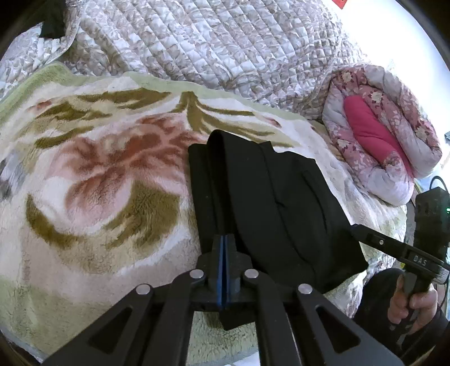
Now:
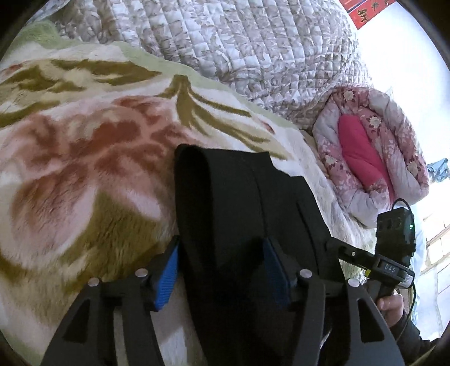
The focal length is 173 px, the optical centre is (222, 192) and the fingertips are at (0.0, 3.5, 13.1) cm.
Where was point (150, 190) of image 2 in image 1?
[171, 176]
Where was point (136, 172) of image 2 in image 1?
[160, 165]
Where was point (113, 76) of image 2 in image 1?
[131, 101]
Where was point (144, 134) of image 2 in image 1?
[164, 141]
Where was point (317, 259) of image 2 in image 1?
[326, 230]
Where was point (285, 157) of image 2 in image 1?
[291, 145]
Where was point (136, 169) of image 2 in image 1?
[160, 164]
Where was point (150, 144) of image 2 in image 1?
[169, 147]
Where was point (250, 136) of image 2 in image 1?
[255, 132]
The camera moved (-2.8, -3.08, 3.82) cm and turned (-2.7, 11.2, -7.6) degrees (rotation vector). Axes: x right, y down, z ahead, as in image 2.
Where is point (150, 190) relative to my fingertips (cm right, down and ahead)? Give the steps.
Same point in image 1: (171, 176)
Lens distortion: too large to triangulate
Depth ≈ 11.6 cm
Right of the camera ≈ -5.1 cm
Down from the camera ≈ -0.1 cm
Offset = (right, down, depth) − fingertips = (-5.1, -0.1, 11.6) − (0.0, 3.5, 13.1) = (-5.1, -3.6, -1.5) cm
Between the fingers? no
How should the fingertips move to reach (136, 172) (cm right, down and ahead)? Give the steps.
Same point in image 1: (160, 165)
Lens distortion: small
Without the rotation = (160, 165) rotated by (2.7, -11.2, 7.6) degrees = (123, 142)
Shift in y = 142 − 172 = -30 px
Pixels from centre = 142 − 192 = -50 px
Depth = (focal length × move down − pixels from centre × move ahead) ÷ shift = (173 × (-3.08) − (-50) × 3.82) ÷ (-30) = (-532.84 − (-191)) ÷ (-30) = -341.84 ÷ (-30) = 11.4 cm
Right of the camera ≈ -6.3 cm
Down from the camera ≈ -1.5 cm
Offset = (right, down, depth) − fingertips = (-6.3, -1.5, 11.4) − (0.0, 3.5, 13.1) = (-6.3, -5.0, -1.7) cm
Between the fingers? no
